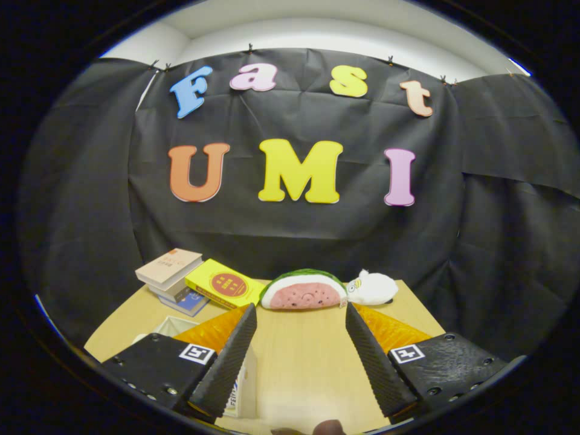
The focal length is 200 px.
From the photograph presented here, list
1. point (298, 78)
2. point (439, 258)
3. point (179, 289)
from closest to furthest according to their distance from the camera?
point (179, 289) < point (298, 78) < point (439, 258)

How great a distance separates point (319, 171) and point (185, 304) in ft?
2.62

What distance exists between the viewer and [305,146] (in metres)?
0.80

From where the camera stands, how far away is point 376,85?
71.3 cm

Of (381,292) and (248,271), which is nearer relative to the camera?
(381,292)

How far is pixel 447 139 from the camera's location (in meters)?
0.72

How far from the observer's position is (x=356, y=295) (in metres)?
0.61

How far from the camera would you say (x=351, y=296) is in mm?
620

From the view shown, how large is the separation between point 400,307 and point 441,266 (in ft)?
1.73

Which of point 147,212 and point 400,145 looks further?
point 147,212

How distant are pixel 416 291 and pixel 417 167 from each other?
0.80 m

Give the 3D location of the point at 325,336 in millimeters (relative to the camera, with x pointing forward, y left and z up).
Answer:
(465, -95, -402)

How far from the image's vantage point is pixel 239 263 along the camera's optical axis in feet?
2.94

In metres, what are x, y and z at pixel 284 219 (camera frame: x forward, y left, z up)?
(0.856, 0.025, -0.011)

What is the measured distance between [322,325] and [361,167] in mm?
739

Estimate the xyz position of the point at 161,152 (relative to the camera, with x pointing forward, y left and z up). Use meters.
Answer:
(0.832, 0.716, 0.406)

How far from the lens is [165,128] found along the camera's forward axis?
2.687ft

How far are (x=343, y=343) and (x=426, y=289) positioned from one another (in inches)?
30.46

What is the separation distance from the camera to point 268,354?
0.39 meters

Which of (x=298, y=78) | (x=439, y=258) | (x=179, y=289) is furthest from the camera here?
(x=439, y=258)

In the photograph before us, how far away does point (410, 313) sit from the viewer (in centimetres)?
50.9

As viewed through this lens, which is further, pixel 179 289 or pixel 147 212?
pixel 147 212

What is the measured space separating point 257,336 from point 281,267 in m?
0.45
